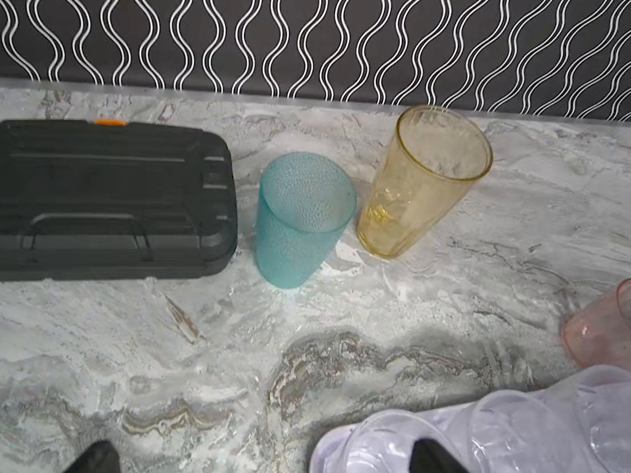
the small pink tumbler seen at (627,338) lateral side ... right
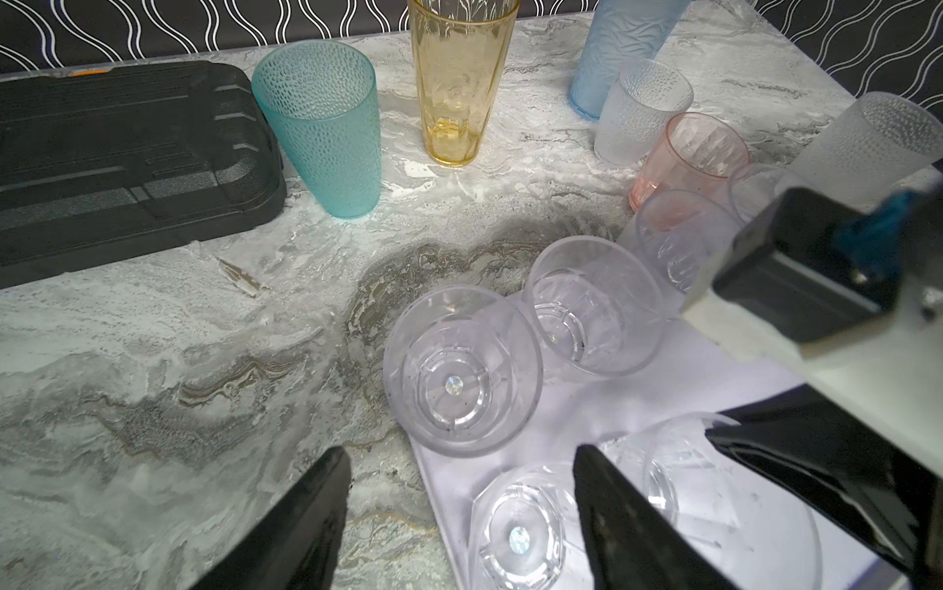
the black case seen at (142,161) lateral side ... left
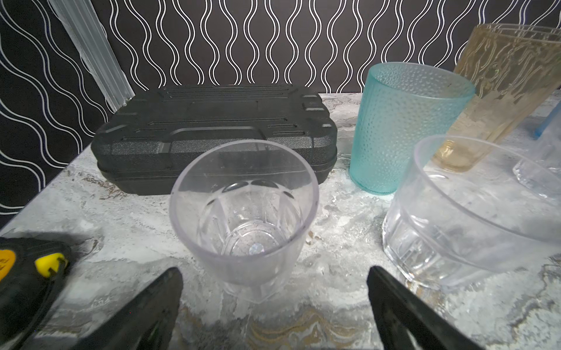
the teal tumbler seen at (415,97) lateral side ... right
